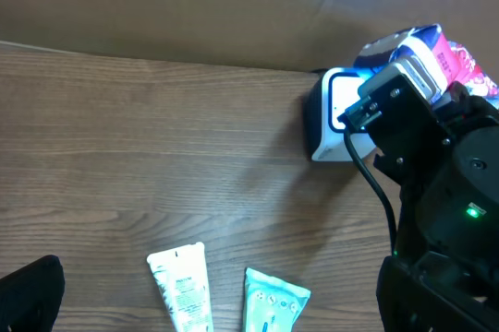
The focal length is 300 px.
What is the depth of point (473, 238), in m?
0.168
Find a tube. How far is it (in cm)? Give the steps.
Position in the image: (178, 264)
Endpoints: (161, 292), (208, 286)
Apparent size = √((208 - 161)² + (292 - 286)²) = 47 px
Actual size ≈ 5.9 cm
Distance from the camera = focal length × actual size / apparent size = 300 × 5.9 / 47 = 37.7 cm
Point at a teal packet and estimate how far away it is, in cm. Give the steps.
Position in the image: (276, 299)
Endpoints: (245, 299), (306, 302)
Apparent size = √((306 - 245)² + (302 - 299)²) = 61 px
Actual size ≈ 8.1 cm
Distance from the camera = focal length × actual size / apparent size = 300 × 8.1 / 61 = 39.8 cm
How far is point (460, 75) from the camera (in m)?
0.294
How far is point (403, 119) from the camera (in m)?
0.246
